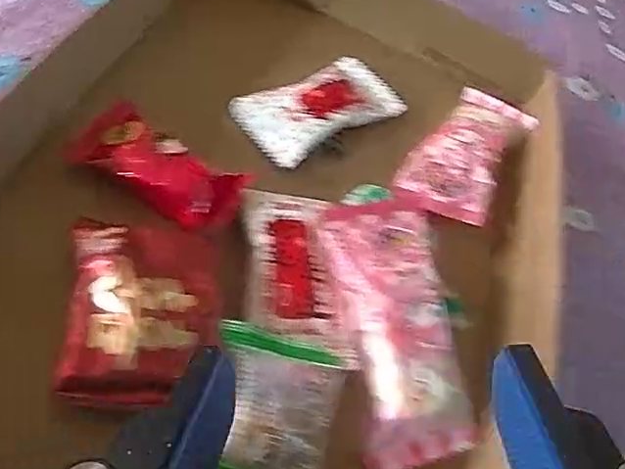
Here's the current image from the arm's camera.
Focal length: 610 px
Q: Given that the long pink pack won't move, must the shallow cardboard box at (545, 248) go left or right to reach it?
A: left
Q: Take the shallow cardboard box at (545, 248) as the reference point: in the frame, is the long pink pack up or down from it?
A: down
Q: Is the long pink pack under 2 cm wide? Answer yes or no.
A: no
